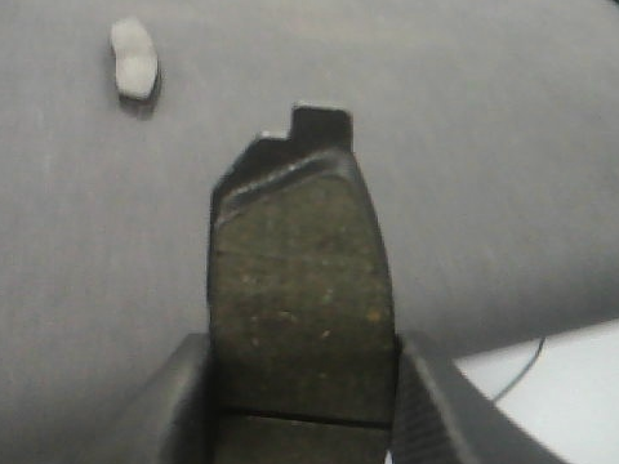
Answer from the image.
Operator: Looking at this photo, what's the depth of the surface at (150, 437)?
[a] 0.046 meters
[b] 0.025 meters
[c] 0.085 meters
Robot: [c]
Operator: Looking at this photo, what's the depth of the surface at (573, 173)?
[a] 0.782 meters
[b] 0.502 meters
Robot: [b]
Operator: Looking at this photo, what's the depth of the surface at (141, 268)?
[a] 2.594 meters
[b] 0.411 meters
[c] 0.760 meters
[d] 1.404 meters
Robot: [b]
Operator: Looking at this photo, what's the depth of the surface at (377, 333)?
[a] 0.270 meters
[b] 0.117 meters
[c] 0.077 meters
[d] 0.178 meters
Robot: [b]
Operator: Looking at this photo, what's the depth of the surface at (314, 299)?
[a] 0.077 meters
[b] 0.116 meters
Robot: [b]
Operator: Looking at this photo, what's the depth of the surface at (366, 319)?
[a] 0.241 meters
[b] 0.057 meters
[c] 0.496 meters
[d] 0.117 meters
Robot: [d]
